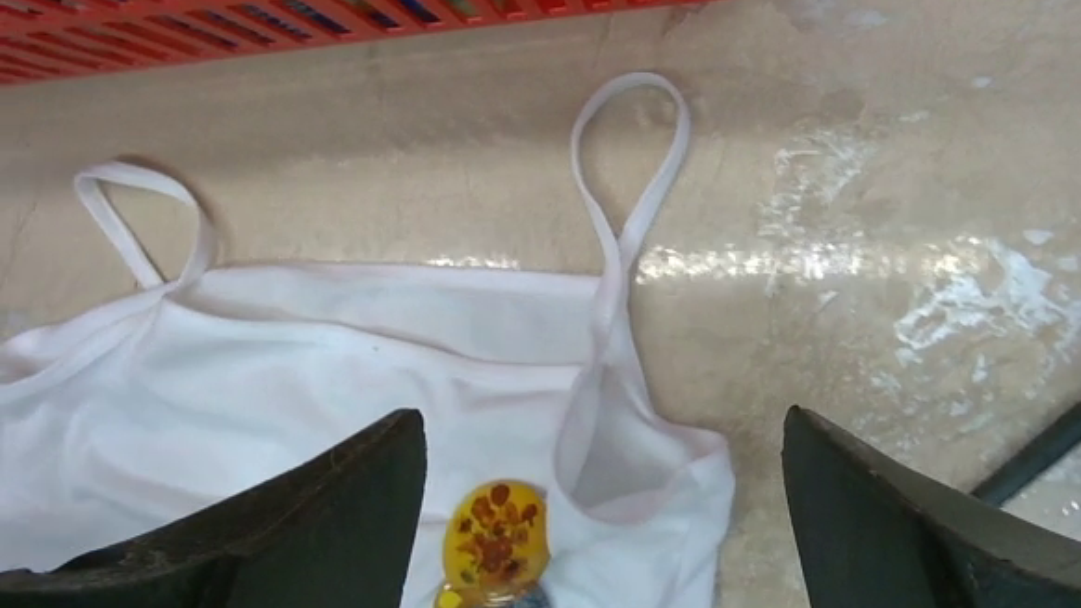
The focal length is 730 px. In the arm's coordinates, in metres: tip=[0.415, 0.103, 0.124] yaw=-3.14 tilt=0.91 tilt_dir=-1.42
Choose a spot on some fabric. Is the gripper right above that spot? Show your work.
Fabric: at (145, 408)
Going straight down, the gripper lands at: (665, 394)
Gap right in the picture ~ -0.208 m
Gap up in the picture ~ -0.008 m
Picture right, in the arm's axes = (cos(yaw), sin(yaw)) = (cos(-3.14), sin(-3.14)) = (-1.000, -0.002)
Picture up, in the arm's axes = (-sin(yaw), cos(yaw)) = (0.002, -1.000)
Move = gap right * picture right + gap up * picture up = -0.208 * (-1.000, -0.002) + (-0.008) * (0.002, -1.000) = (0.208, 0.008) m
New position = tip + move = (0.415, 0.103) + (0.208, 0.008) = (0.623, 0.111) m
Length of the move = sqrt(0.208**2 + 0.008**2) = 0.208 m
Lined up (within 0.02 m)? 0.208 >= 0.02, so no
